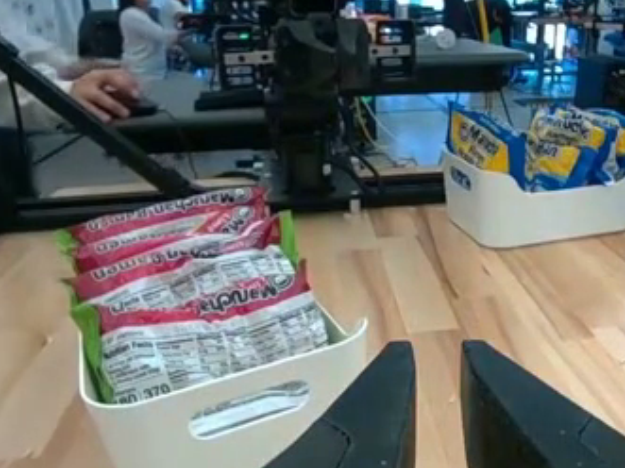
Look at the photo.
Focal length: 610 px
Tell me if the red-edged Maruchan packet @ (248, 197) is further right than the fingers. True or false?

False

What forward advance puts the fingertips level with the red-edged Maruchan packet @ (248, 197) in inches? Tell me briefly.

The red-edged Maruchan packet @ (248, 197) is 12.5 in ahead.

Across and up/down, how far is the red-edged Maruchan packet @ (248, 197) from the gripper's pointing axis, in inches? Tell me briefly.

The gripper should go 4.1 in left and 2.2 in down.

